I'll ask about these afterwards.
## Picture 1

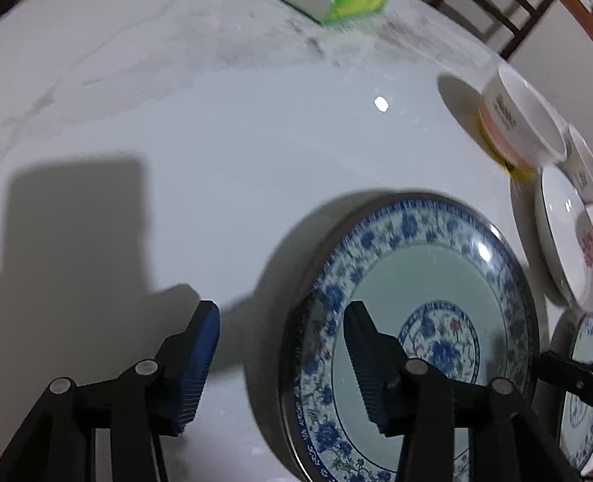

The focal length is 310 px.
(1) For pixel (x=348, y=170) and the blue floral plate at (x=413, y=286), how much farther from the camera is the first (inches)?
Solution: 1.0 inches
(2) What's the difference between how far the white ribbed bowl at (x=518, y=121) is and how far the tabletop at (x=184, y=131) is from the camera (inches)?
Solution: 1.4 inches
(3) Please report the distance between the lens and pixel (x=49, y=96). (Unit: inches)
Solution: 5.8 inches
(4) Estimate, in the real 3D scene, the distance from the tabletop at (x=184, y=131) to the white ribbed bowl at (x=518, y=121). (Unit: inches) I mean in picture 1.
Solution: 10.8 inches
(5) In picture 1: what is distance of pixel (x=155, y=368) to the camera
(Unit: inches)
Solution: 3.0 inches
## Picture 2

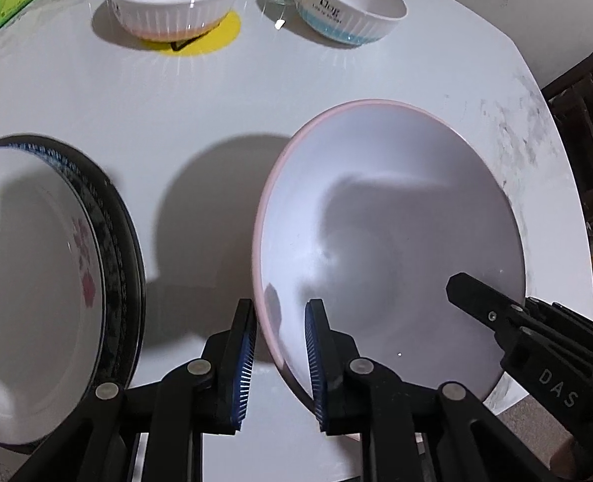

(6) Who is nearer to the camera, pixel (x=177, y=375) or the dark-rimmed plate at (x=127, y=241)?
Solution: pixel (x=177, y=375)
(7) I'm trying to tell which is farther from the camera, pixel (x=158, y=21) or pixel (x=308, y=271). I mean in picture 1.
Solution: pixel (x=158, y=21)
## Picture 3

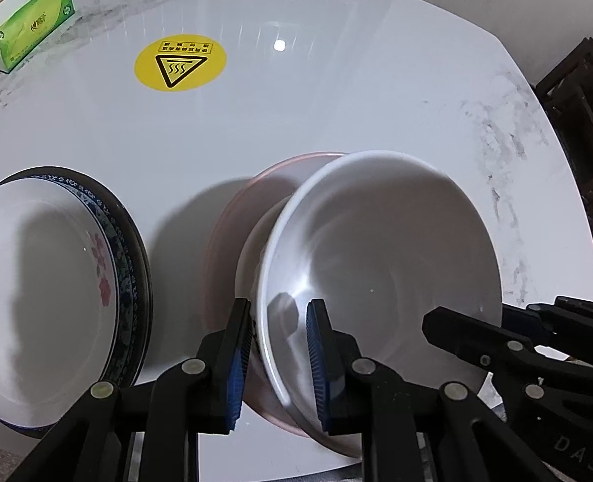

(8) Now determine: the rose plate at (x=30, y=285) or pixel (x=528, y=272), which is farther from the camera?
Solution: pixel (x=528, y=272)
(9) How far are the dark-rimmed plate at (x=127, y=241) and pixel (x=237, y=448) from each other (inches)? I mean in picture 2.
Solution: 5.6 inches
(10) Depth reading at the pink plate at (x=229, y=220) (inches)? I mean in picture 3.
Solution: 5.8 inches
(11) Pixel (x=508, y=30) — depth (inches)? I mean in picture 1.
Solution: 28.9 inches
